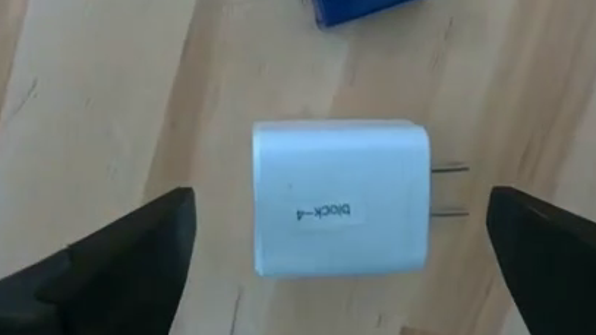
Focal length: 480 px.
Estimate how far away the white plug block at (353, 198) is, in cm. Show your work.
True span ~ 4.3 cm
Opposite edges: (254, 198), (429, 198)
Span in pixels = 429 - 254 = 175 px
Distance = focal length * true span / span in pixels = 480 * 4.3 / 175 = 11.8 cm
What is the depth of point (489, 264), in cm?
14.9
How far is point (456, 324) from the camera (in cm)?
15.1
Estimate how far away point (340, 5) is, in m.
0.118
